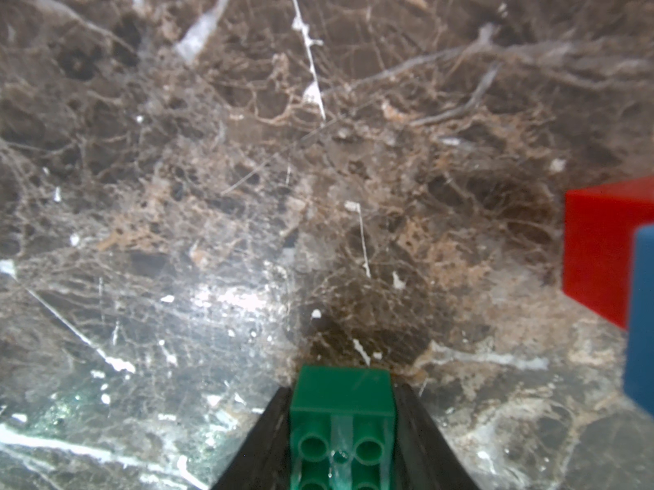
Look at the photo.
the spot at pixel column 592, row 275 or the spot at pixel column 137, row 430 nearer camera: the spot at pixel column 592, row 275
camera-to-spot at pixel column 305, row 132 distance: 3.2 inches
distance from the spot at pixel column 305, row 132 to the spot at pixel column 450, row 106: 1.7 inches
